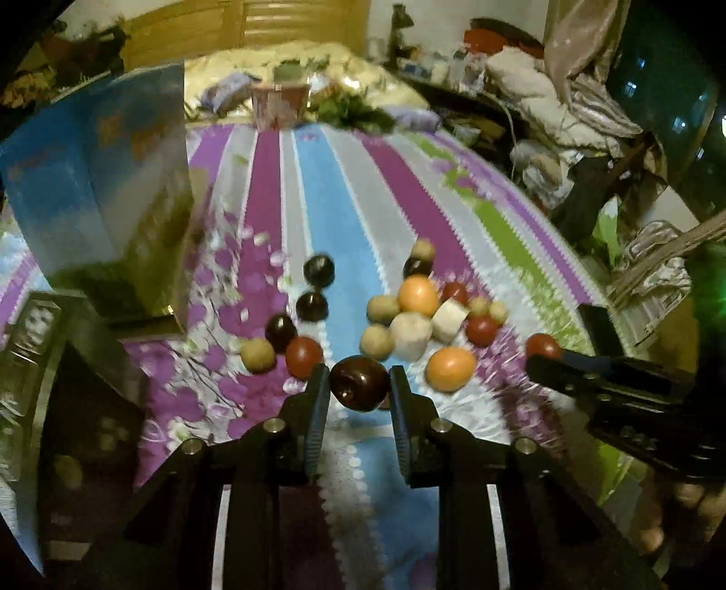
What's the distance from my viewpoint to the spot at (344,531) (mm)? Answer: Around 125mm
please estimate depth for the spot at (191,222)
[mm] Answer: Around 227mm
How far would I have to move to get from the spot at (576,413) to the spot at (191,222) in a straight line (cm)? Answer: Around 41.8cm
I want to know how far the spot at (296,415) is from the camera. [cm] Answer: Around 8.1cm
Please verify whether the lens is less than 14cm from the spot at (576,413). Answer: Nope
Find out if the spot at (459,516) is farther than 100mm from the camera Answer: Nope
